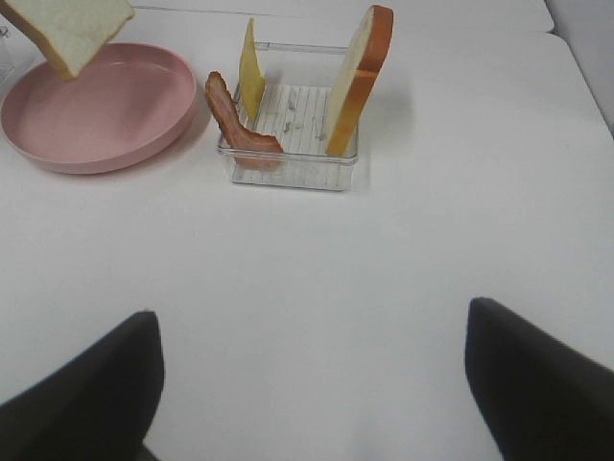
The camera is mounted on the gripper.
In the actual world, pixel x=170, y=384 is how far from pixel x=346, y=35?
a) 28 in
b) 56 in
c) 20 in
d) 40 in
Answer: c
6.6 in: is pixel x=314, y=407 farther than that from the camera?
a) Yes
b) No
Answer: a
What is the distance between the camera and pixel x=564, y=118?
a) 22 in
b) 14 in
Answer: a
